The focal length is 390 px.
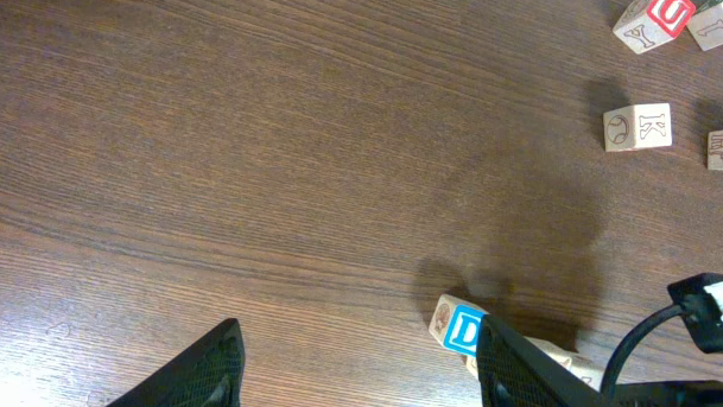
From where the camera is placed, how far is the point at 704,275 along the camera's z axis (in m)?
0.218

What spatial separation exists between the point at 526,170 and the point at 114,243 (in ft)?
0.973

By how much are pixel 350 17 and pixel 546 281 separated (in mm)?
246

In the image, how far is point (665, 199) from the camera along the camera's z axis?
308mm

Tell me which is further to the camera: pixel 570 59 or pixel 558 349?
pixel 570 59

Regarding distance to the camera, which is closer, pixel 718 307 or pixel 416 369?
pixel 718 307

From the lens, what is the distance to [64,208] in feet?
0.820

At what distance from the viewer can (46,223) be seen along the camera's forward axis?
0.815 feet

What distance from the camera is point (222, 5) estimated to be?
263 millimetres

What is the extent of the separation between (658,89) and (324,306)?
315 millimetres

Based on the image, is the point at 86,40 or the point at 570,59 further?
the point at 570,59

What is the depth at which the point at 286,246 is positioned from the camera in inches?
10.59

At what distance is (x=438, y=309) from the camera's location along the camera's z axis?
0.908 ft

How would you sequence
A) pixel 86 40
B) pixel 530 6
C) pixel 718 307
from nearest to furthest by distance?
1. pixel 718 307
2. pixel 86 40
3. pixel 530 6

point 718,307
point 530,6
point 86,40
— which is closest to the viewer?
point 718,307

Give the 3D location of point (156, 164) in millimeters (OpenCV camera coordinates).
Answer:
(-138, -26, 257)

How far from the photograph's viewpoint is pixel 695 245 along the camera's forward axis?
12.30 inches

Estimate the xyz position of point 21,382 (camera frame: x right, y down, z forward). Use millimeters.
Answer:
(-219, 115, 247)

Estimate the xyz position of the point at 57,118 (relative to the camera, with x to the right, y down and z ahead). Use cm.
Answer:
(-19.9, -5.6, 24.9)

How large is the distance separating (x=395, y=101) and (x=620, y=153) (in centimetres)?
18.5

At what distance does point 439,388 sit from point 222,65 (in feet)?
0.914

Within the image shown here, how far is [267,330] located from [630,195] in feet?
0.978

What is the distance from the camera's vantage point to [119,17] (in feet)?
0.834
